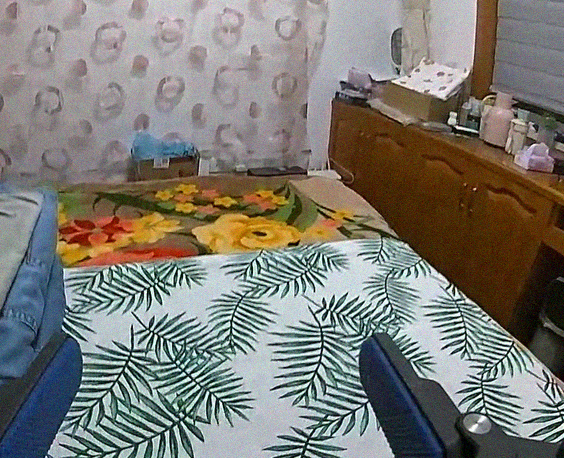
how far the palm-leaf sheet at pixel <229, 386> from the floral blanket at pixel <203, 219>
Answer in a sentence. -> Measured in 3D, the distance from the palm-leaf sheet at pixel <229, 386> to the floral blanket at pixel <203, 219> is 1.0 m.
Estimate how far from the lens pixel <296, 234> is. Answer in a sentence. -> The z-distance from the camera to pixel <296, 234> is 1.2 m.
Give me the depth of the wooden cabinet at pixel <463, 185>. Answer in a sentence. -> The wooden cabinet at pixel <463, 185> lies at roughly 1.6 m from the camera.
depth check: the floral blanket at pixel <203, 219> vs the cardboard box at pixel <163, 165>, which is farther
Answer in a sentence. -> Comparing the floral blanket at pixel <203, 219> with the cardboard box at pixel <163, 165>, the object at greater depth is the cardboard box.
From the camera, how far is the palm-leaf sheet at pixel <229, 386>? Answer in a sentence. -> Relative to the camera, the palm-leaf sheet at pixel <229, 386> sits at a depth of 0.3 m.
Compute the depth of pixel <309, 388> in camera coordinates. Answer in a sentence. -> The range from the camera to pixel <309, 388> is 0.4 m.
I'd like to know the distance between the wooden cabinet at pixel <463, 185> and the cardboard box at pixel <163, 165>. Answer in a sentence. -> The wooden cabinet at pixel <463, 185> and the cardboard box at pixel <163, 165> sit about 1.4 m from each other.
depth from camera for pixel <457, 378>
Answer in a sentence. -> The distance between the lens and pixel <457, 378> is 0.4 m.
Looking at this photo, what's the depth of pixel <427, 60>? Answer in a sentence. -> Measured from the camera, pixel <427, 60> is 2.1 m away.
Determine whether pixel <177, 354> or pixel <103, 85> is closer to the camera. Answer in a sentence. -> Between pixel <103, 85> and pixel <177, 354>, the nearer to the camera turns out to be pixel <177, 354>.
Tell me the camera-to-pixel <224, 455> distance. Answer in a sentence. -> Pixel <224, 455> appears at a camera distance of 0.3 m.
